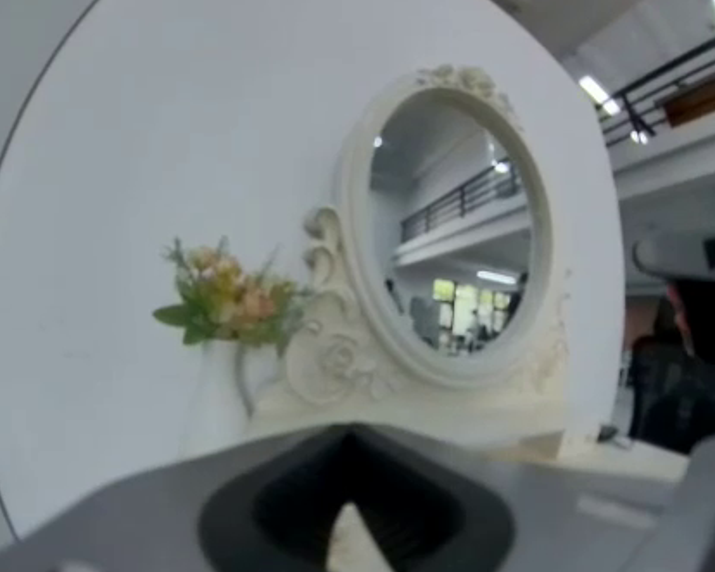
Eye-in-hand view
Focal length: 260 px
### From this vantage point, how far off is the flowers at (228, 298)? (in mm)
Its depth is about 280 millimetres.

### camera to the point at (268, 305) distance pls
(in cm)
I'd estimate 29.4 centimetres.

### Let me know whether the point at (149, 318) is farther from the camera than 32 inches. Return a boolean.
False

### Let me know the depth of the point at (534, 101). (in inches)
24.0 inches or so.

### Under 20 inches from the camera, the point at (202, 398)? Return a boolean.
True

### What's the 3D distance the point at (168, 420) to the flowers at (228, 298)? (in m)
Around 0.244 metres, point to point.

